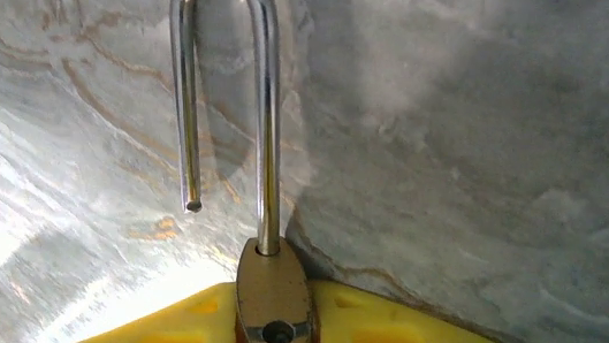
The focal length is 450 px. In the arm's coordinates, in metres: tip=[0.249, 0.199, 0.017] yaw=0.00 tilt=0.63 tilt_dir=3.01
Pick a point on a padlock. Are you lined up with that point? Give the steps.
Padlock: pixel (273, 300)
Going straight down, the gripper lands at: (288, 295)
Gap right in the picture ≈ 0.007 m, ignoring height (the point only appears left of the landing spot because of the viewpoint)
Gap up in the picture ≈ 0.013 m
Picture right, in the arm's axes = (cos(yaw), sin(yaw)) = (cos(0.00), sin(0.00)) = (1.000, 0.000)
Picture up, in the arm's axes = (-sin(yaw), cos(yaw)) = (0.000, 1.000)
Move = gap right × picture right + gap up × picture up = 0.007 × (1.000, 0.000) + 0.013 × (0.000, 1.000) = (0.007, 0.013) m
Goal = tip + move = (0.249, 0.199) + (0.007, 0.013) = (0.256, 0.212) m
Length of the move = √(0.007² + 0.013²) = 0.015 m
Lined up (within 0.02 m)? 0.015 < 0.02, so yes
